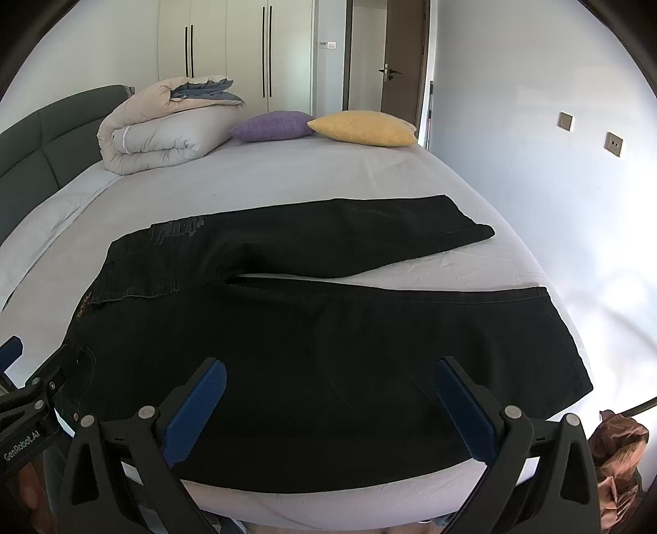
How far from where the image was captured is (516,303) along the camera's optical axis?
28.1cm

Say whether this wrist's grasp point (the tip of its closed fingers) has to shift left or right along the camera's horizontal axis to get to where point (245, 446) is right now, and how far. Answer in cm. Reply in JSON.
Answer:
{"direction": "left", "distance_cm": 7.1}

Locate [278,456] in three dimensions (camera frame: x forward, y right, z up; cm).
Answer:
(17.4, -4.1, -14.1)

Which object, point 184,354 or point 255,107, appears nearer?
point 184,354

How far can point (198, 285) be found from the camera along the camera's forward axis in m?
0.31

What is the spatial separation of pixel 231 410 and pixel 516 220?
1707mm

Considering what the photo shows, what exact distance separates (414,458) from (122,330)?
364mm

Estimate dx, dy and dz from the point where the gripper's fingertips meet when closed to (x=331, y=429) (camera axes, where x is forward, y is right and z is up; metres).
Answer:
(0.064, 0.002, -0.086)

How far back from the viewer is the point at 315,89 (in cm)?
193.2

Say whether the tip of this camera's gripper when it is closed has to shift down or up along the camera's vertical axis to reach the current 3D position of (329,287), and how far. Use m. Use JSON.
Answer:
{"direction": "up", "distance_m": 0.035}

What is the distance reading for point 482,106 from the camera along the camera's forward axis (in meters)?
1.30

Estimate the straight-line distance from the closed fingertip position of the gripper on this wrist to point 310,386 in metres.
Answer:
0.11

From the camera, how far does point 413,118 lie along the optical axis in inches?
89.79

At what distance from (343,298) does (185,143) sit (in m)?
0.93

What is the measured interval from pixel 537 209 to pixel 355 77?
8.257 feet

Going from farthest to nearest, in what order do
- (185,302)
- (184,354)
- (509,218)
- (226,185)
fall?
(509,218)
(226,185)
(185,302)
(184,354)

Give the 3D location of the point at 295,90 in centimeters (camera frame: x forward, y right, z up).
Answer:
(189.4, -31.4, 185.9)

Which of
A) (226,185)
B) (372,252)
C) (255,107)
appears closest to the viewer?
(372,252)

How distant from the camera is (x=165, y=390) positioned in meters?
0.21

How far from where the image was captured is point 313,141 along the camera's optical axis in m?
0.93

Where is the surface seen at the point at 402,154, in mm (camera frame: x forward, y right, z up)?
(776, 259, 457)

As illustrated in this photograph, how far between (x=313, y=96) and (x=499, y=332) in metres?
2.58

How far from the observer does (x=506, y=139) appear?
1.15m

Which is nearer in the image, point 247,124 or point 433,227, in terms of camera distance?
point 433,227

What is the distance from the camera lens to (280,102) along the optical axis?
6.391 feet

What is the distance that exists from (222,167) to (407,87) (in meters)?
2.50

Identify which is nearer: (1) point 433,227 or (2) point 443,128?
(1) point 433,227
